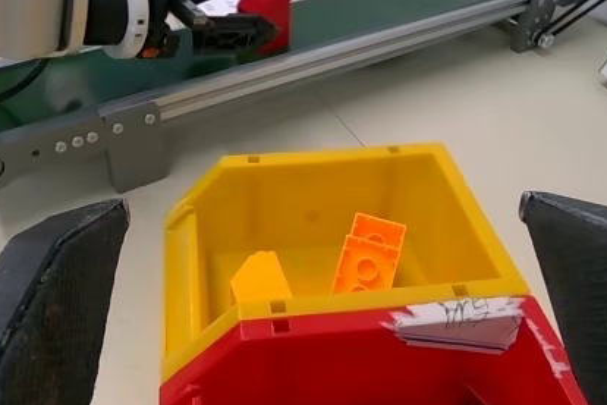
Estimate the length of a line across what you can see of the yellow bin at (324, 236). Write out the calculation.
Actual span: about 17.7 cm
Opposite edges: (165, 275), (475, 201)
Span in pixels = sqrt((475 - 165)^2 + (275 - 201)^2) = 319 px
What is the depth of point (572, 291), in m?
0.087
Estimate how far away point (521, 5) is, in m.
0.607
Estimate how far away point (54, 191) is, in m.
0.427
